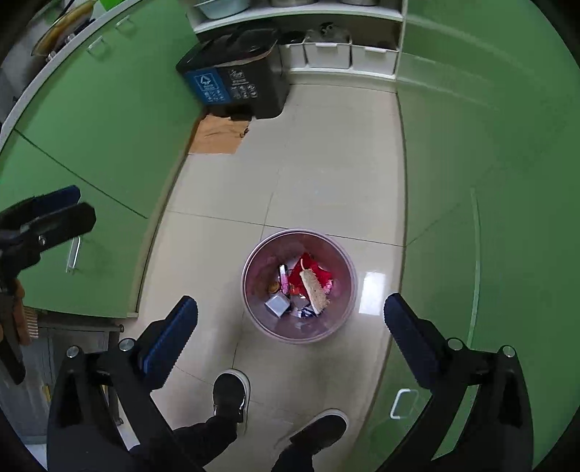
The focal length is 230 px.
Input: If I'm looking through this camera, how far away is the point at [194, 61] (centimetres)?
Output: 60.8
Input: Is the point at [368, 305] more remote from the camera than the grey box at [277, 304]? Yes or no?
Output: yes
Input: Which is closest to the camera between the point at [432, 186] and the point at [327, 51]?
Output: point at [432, 186]
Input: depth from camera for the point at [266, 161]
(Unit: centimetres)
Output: 82.7
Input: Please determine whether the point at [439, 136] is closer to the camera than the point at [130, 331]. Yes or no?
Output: yes
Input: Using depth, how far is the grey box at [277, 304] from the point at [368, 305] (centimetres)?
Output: 29.2
